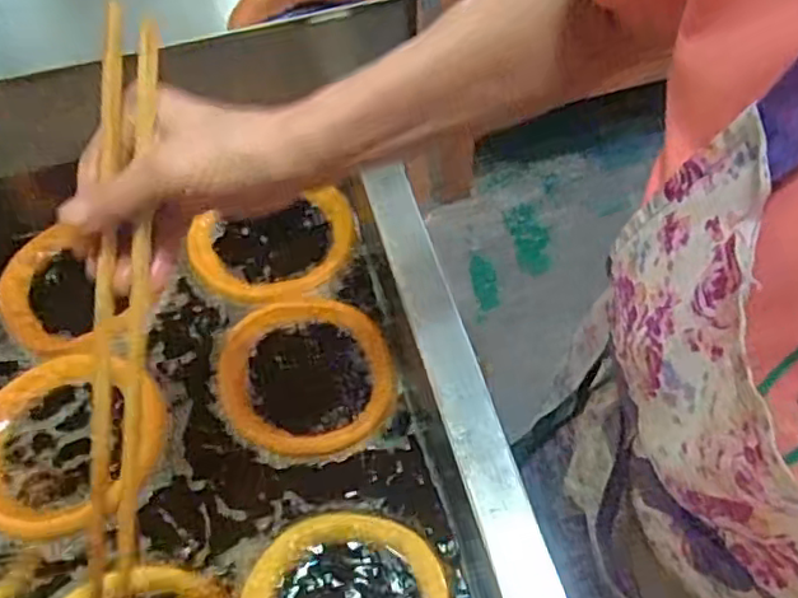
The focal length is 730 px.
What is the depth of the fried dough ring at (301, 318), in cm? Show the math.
Opposite edges: (214, 379), (396, 379)
True size ≈ 16.3 cm
Apparent size = 396 - 214 = 182 px
Distance = focal length * true size / apparent size = 730 * 16.3 / 182 = 65.4 cm
